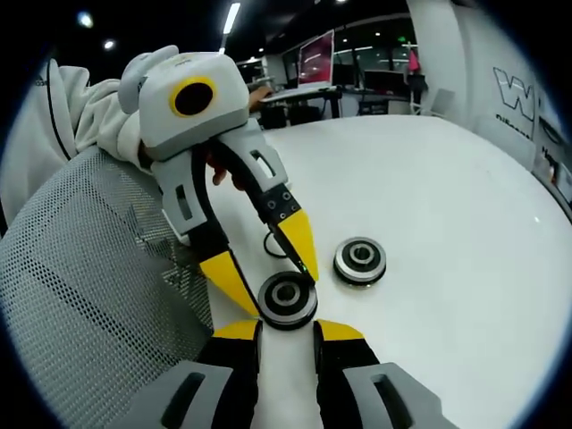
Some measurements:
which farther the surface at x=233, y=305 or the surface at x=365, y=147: surface at x=365, y=147
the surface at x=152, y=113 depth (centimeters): 7.2
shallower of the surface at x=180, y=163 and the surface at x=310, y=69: surface at x=180, y=163
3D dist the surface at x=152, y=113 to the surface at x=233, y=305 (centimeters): 15.1
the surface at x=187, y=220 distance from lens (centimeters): 10.6
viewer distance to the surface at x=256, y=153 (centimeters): 12.6
